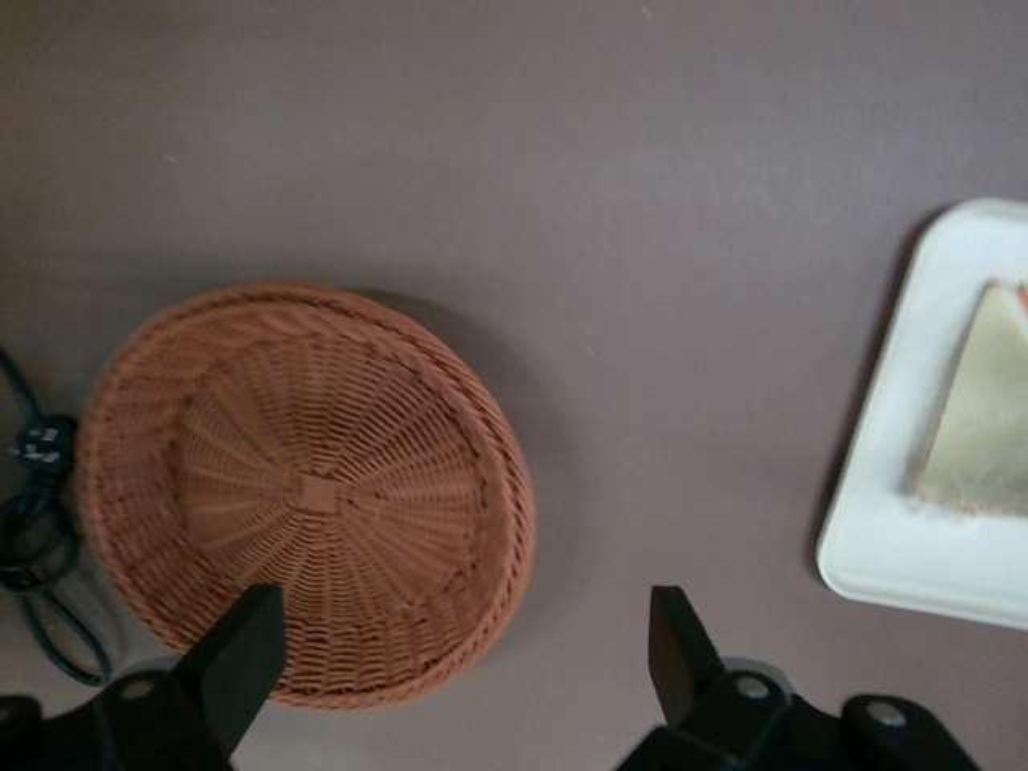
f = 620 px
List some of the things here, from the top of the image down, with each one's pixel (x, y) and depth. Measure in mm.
1. brown wicker basket: [323, 445], 422 mm
2. black coiled cable: [39, 540], 468 mm
3. white rectangular tray: [879, 543], 423 mm

